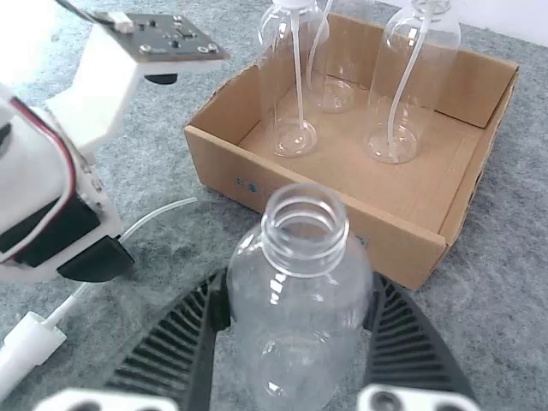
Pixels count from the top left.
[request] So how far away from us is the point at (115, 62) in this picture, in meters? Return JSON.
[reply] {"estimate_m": 0.137}
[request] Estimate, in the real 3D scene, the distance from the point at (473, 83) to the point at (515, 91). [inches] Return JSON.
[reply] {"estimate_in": 3.4}
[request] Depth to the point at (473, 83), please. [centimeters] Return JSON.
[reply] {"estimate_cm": 27.6}
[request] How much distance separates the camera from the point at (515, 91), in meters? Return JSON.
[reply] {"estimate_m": 0.333}
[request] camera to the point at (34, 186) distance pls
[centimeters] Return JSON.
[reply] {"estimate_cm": 13.5}
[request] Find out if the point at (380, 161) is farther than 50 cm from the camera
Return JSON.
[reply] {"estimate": false}
